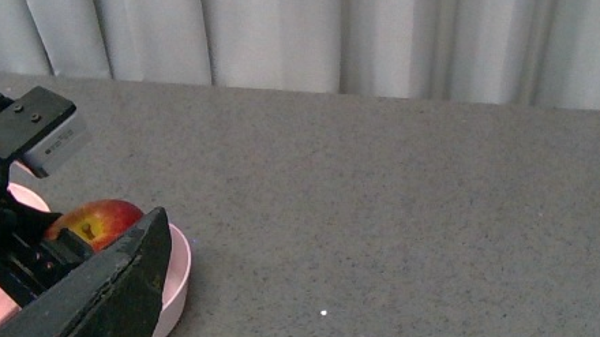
Query: how far till the fingertips are even with the apple at (98, 221)
Give it in mm.
Result: 187 mm
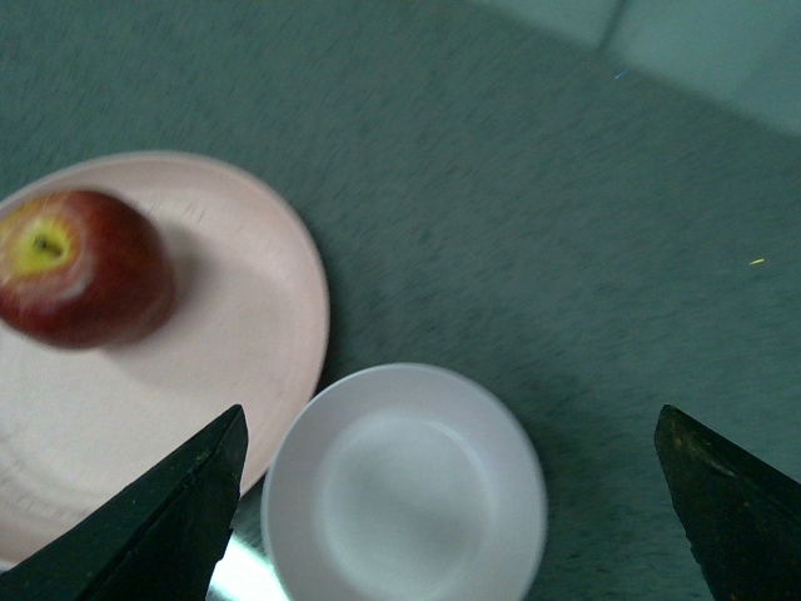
Query: how far till the fingertips are even with the plate at (404, 491)
Give it in mm.
Result: 100 mm
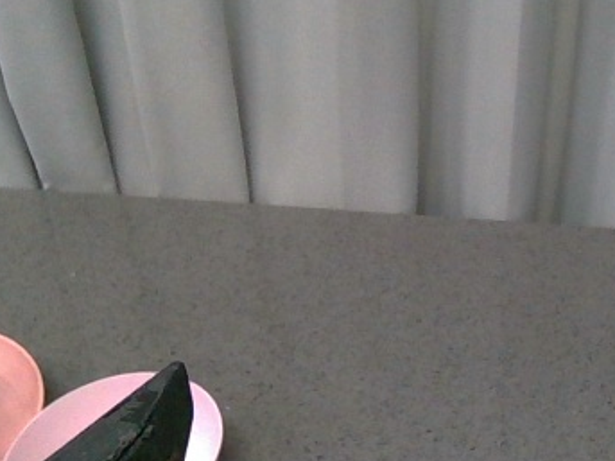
Query: how far till the fingertips are even with the bowl at (54, 427)
Give it in mm.
Result: 235 mm
